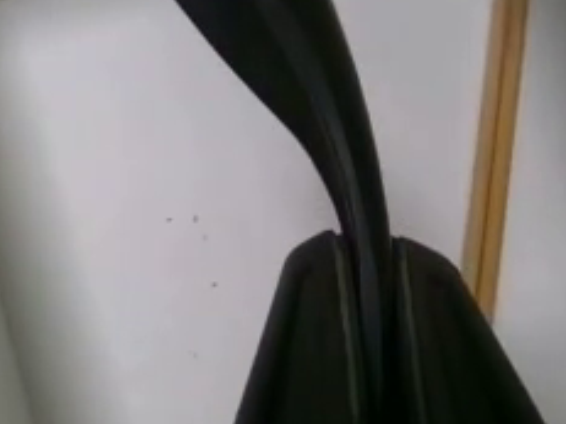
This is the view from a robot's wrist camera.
<question>Work out how far the drawer floor at (140,334) is from the camera's viewpoint. Give it in inches.</question>
<answer>11.4 inches</answer>
<question>How far back from the lens is the spot at (131,79), in inches?</question>
<answer>12.2 inches</answer>
<question>From the viewpoint of this shot, is the spot at (251,199) under 7 inches away?</question>
<answer>nope</answer>
<question>Looking at this photo, what's the depth of the spot at (241,192), in inches?</question>
<answer>11.8 inches</answer>
<question>distance the drawer floor at (140,334) and the spot at (456,212)
Give it in inches.</question>
<answer>4.9 inches</answer>
<question>Is the gap between the camera and the spot at (466,216) smaller than 8 inches?</question>
<answer>nope</answer>
<question>Depth to the spot at (456,212), please. Give it in inches.</question>
<answer>11.6 inches</answer>
